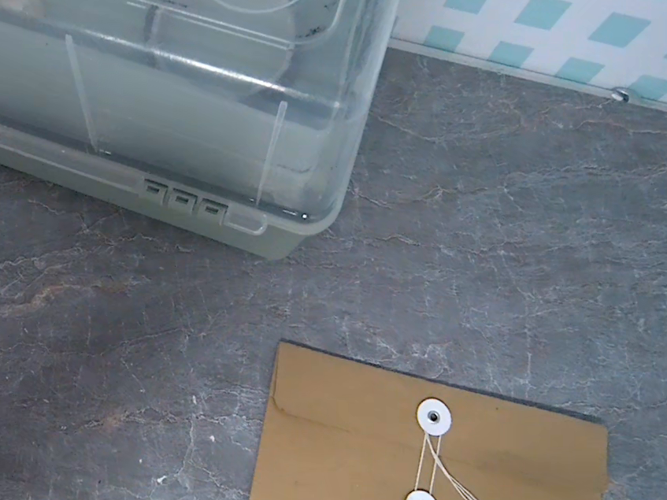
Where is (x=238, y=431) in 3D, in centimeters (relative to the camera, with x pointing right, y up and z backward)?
(-7.4, -12.9, -39.9)

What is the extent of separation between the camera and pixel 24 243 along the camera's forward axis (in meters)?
0.40

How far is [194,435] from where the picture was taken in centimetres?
38.9

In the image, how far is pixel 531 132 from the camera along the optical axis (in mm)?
545

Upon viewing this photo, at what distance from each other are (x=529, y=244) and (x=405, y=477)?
209mm

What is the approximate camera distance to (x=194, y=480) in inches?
14.90

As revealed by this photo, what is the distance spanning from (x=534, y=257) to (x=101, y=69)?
0.38 meters

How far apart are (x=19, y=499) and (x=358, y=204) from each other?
0.35m

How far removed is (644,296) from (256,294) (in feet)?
1.00

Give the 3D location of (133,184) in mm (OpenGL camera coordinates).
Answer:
(-130, 41, -327)

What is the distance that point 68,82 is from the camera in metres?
0.27

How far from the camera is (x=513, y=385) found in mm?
468

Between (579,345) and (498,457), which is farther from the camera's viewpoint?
(579,345)

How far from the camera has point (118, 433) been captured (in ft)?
1.22

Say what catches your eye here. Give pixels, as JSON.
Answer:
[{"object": "clear plastic box", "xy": [72, 87]}]

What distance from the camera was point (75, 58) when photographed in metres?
0.26

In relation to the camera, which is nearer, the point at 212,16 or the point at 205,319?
the point at 212,16

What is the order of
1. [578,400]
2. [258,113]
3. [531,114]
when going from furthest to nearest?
1. [531,114]
2. [578,400]
3. [258,113]
